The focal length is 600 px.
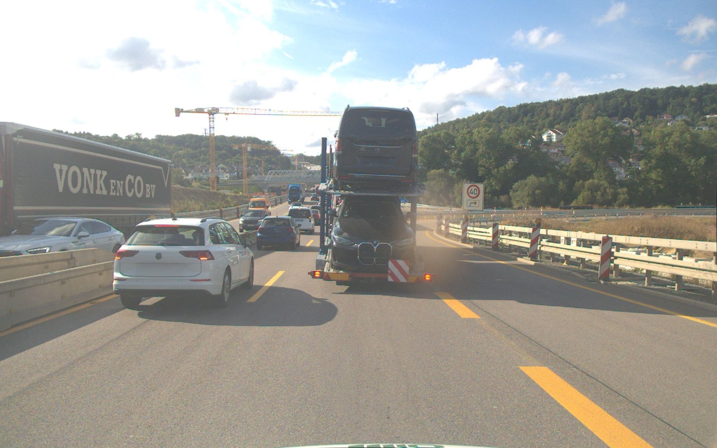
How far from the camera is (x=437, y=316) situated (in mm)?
9708

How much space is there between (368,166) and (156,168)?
63.3ft

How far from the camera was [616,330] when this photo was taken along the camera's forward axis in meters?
8.62

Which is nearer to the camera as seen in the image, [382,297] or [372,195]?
[382,297]

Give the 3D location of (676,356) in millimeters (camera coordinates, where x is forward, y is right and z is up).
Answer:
(6972, 3613, -1503)

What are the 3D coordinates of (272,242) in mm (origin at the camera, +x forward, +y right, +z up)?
(25838, -3957, -922)

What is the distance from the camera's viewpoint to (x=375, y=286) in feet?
42.9

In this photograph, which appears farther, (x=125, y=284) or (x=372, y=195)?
(x=372, y=195)

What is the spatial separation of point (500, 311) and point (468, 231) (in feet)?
76.7

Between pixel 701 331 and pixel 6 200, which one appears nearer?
pixel 701 331

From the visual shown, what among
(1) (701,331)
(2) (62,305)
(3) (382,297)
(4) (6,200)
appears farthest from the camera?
(4) (6,200)

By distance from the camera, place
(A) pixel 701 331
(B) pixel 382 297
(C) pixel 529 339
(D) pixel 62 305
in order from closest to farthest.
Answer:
(C) pixel 529 339 → (A) pixel 701 331 → (D) pixel 62 305 → (B) pixel 382 297

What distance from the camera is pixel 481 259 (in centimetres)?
2257

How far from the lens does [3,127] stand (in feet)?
57.5

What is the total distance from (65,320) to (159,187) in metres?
21.6

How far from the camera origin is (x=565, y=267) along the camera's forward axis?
1824 centimetres

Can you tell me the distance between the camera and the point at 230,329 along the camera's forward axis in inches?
332

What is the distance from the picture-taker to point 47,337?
775 cm

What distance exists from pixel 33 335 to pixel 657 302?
35.3ft

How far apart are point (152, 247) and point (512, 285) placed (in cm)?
860

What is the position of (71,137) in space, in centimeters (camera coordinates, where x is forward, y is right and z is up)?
(2097, -1019, 273)

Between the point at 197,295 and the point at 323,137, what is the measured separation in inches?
293

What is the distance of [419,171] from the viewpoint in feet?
51.8
